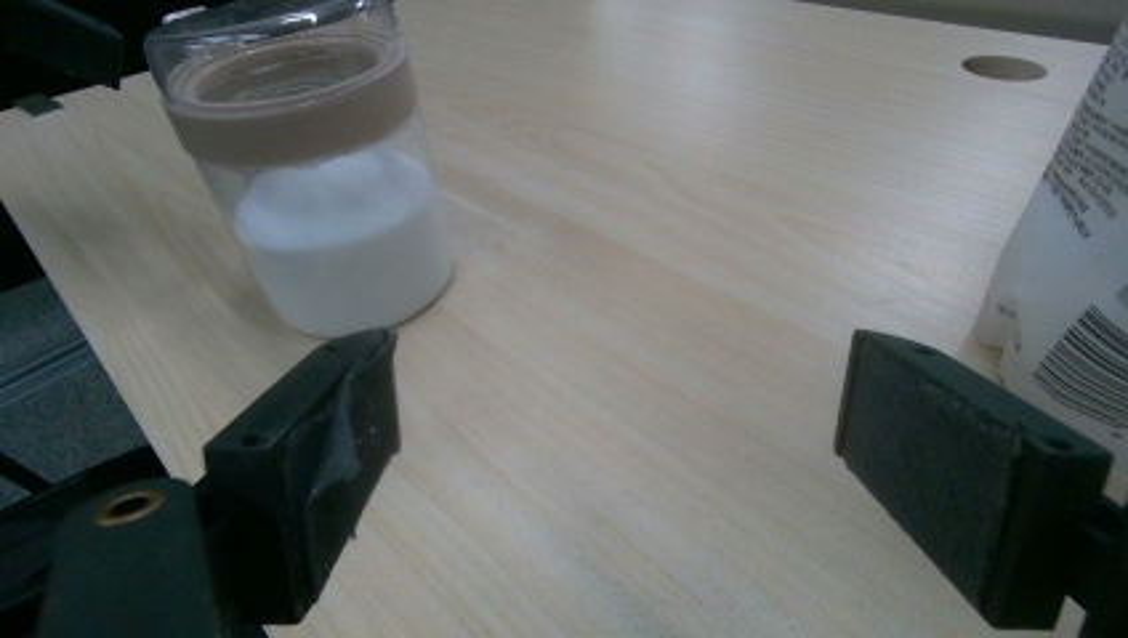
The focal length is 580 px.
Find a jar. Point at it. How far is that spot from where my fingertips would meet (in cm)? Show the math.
Where the fingertips would meet: pixel (608, 352), depth ≈ 11.2 cm
Jar: pixel (325, 200), depth ≈ 19.1 cm
Forward = object depth - fingertip depth = 19.1 - 11.2 = 7.9 cm
Right of the fingertips ≈ -8.7 cm
Down from the fingertips ≈ -4.6 cm
Distance = √(forward² + right² + down²) = √(7.9² + (-8.7)² + (-4.6)²) = 12.6 cm
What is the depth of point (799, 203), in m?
0.28
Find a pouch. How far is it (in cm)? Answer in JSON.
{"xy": [1078, 251], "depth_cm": 16.2}
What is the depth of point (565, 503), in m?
0.17
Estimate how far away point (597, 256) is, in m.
0.26
